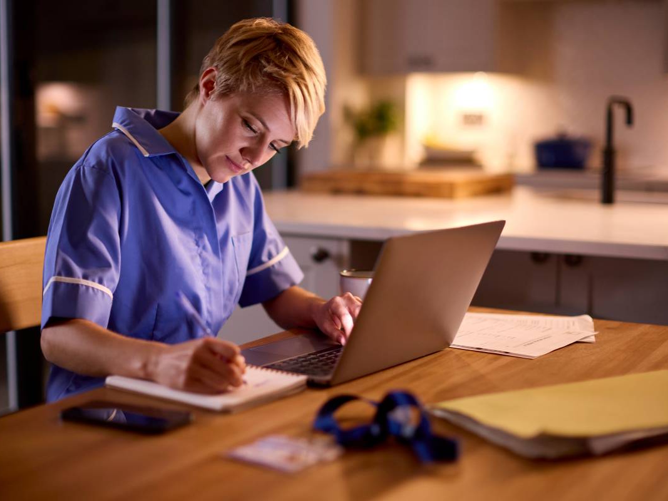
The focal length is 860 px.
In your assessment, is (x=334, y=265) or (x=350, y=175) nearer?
(x=334, y=265)

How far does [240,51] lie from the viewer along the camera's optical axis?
53.0 inches

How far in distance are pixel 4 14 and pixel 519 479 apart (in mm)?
2581

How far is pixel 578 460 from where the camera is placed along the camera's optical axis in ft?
2.78

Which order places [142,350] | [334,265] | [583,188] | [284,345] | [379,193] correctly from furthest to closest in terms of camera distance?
[583,188]
[379,193]
[334,265]
[284,345]
[142,350]

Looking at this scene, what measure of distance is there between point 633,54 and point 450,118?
1084 millimetres

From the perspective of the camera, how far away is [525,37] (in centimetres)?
482

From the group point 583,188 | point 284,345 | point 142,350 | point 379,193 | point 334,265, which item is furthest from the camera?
point 583,188

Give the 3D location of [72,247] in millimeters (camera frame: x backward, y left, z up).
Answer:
(-1219, 371, 5)

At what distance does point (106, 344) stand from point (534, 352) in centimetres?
61

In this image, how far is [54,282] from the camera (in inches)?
46.7

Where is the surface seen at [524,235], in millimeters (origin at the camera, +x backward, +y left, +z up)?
(-2136, -474, 38)

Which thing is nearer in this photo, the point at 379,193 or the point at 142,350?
the point at 142,350

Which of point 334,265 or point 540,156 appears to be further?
point 540,156

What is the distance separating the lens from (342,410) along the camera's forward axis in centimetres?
98

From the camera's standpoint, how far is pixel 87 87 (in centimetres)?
319

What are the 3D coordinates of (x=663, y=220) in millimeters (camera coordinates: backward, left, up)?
(-2435, -938, 85)

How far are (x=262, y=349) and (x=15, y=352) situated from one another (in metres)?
2.02

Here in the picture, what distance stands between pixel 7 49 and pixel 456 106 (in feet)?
9.49

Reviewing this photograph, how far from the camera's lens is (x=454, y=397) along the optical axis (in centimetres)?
105

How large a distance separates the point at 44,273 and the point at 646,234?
1.50 meters

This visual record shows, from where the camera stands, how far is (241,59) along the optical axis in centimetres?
134

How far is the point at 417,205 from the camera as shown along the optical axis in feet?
9.34
